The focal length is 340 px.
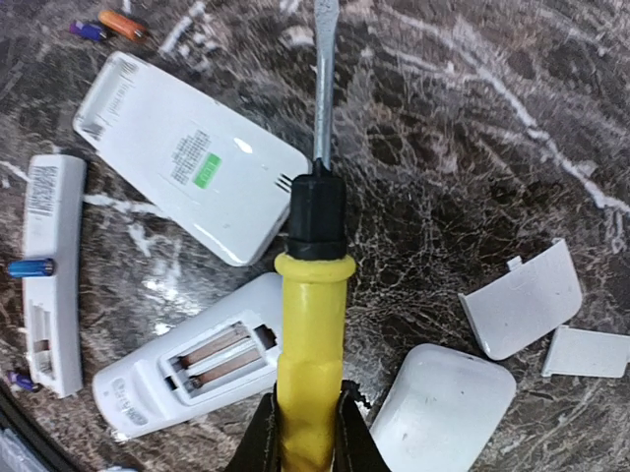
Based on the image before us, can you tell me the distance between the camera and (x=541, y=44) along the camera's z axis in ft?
0.404

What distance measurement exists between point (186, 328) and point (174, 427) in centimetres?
7.6

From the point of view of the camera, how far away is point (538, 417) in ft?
0.420

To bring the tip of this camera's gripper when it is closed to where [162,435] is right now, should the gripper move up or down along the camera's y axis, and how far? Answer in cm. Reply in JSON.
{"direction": "down", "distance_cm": 6.7}

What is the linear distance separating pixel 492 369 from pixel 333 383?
0.279 feet

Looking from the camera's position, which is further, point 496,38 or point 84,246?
point 84,246

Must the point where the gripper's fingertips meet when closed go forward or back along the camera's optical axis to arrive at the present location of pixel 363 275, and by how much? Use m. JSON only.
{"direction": "forward", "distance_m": 0.049}

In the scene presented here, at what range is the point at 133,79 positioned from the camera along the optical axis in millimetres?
145

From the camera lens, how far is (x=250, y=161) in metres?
0.132

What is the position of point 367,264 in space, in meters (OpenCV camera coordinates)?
(0.027, 0.012, 0.143)

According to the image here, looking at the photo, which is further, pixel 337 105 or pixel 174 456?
pixel 174 456

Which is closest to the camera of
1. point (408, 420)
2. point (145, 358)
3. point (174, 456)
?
point (408, 420)

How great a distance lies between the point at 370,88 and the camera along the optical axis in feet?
0.460

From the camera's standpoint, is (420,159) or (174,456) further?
(174,456)

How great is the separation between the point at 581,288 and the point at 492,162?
0.077 m

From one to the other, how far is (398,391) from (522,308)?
0.064 m

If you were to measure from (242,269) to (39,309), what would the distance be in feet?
0.440

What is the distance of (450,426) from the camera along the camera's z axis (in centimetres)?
11.9

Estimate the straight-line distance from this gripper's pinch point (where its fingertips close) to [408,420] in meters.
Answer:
0.058

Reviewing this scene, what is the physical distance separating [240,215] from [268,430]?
8.6 cm

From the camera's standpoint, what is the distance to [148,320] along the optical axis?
0.163m

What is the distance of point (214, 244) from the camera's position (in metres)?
0.136

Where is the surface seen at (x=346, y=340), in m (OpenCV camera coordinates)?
(0.018, 0.046, 0.145)

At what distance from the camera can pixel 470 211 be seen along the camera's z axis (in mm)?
134

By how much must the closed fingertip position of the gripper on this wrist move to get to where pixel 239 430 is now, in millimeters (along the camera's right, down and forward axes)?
(-35, 50, 62)

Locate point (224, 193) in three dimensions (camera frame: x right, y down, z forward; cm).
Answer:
(-3.3, -1.8, 13.4)

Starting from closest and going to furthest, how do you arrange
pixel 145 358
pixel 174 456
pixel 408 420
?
pixel 408 420
pixel 145 358
pixel 174 456
